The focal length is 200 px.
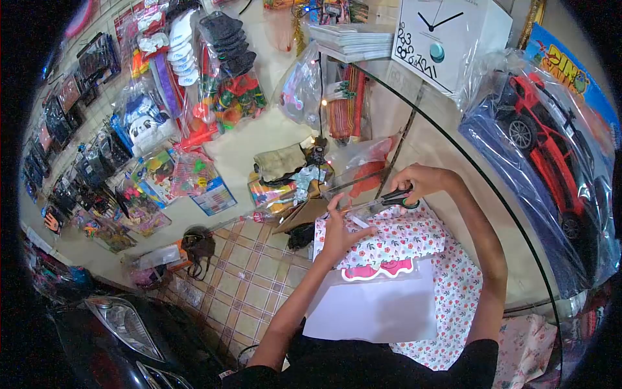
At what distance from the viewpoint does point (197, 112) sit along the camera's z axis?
0.56m

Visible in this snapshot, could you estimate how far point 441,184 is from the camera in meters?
0.31

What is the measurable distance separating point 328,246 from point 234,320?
129.8 cm

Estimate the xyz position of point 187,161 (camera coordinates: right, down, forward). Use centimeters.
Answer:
(-68.8, -16.0, 82.3)

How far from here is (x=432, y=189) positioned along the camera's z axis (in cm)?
32.2

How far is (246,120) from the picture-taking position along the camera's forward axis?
816 mm

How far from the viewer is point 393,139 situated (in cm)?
57.9

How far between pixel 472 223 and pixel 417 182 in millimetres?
137

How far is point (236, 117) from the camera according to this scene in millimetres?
719

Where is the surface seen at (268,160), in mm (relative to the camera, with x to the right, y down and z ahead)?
(-325, -187, 1125)

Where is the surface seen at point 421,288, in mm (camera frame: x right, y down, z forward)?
(254, 250, 432)

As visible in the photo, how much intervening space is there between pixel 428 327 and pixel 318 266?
0.35 m

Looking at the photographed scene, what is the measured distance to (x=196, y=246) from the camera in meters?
1.34

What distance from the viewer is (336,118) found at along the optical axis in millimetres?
619

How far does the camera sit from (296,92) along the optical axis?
64.6 centimetres

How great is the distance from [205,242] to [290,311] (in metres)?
1.36

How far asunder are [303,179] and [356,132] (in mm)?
595

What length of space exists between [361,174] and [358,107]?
11.29 inches
